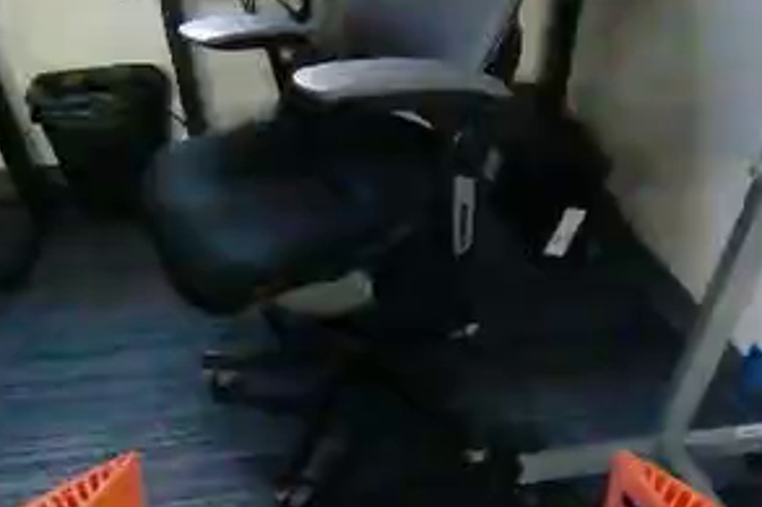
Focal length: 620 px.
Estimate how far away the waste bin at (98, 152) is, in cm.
183.4
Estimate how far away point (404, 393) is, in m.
1.29
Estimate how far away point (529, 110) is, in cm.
193.5
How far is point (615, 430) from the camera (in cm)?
128.6
